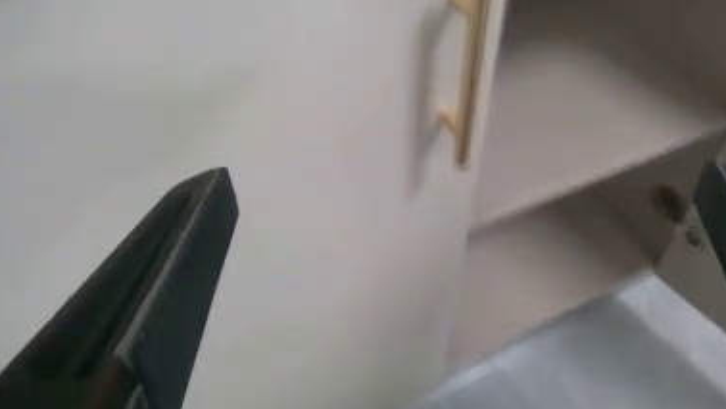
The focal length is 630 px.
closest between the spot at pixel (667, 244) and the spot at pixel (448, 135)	the spot at pixel (448, 135)
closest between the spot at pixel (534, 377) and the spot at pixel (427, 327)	the spot at pixel (427, 327)
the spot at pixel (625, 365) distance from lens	96 centimetres
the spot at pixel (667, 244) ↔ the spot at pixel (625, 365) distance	21 centimetres
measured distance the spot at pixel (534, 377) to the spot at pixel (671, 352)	24 centimetres
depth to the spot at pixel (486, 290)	90 centimetres
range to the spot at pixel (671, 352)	97 centimetres
